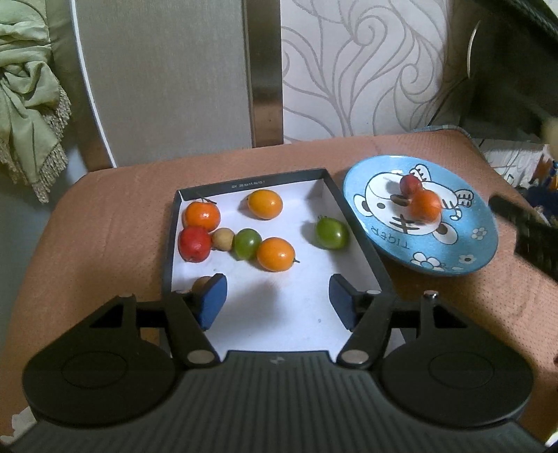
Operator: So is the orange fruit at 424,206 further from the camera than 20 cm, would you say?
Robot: Yes
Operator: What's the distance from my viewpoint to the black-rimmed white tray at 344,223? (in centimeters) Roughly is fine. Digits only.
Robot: 25
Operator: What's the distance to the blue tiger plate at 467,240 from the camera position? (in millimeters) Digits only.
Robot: 244
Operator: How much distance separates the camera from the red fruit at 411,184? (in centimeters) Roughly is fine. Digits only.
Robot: 30
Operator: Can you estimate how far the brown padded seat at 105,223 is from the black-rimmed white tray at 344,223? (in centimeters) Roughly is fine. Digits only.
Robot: 29
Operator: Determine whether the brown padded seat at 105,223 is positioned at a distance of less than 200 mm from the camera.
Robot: No
